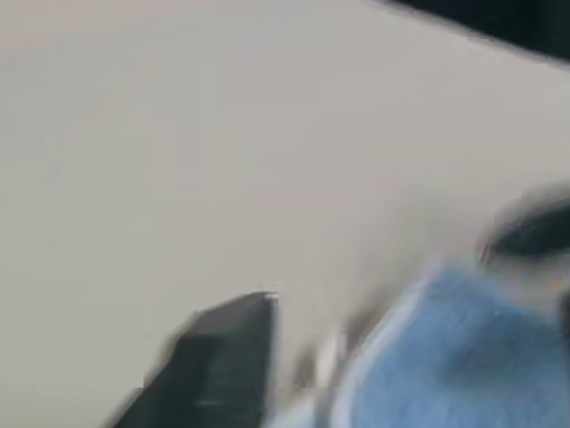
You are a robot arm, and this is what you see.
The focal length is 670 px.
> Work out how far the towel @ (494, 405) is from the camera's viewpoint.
24 centimetres, roughly.
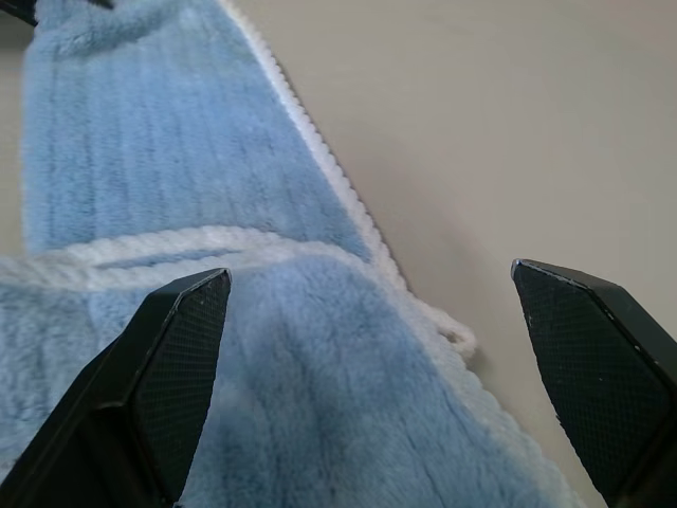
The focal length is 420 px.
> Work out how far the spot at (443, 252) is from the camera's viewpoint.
17 centimetres, roughly.
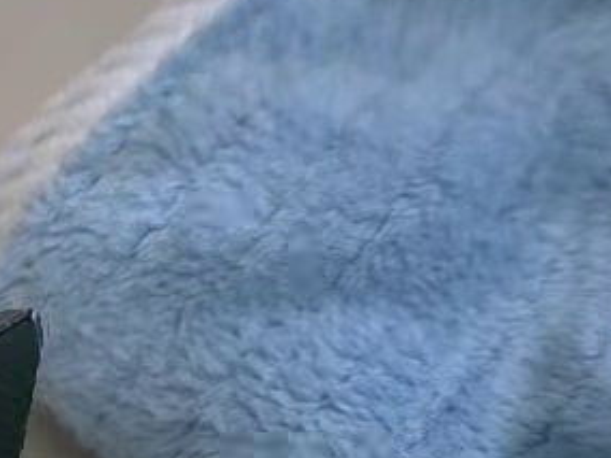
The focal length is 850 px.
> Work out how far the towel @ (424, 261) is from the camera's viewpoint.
11 centimetres, roughly.
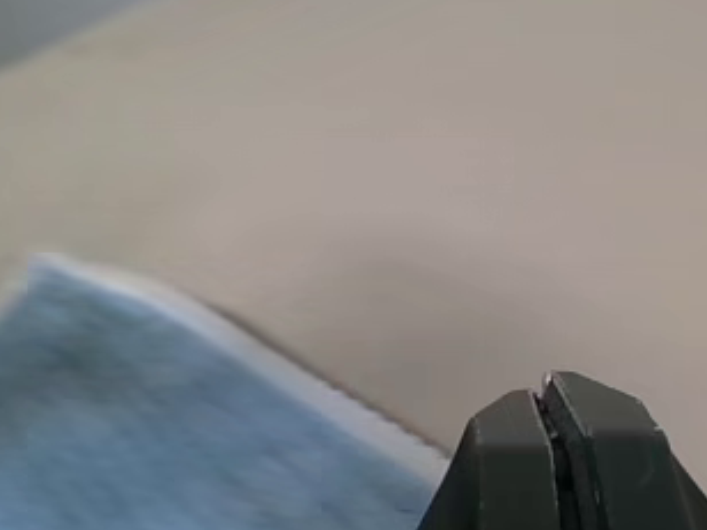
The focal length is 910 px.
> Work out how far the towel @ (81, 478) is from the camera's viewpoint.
25 centimetres, roughly.
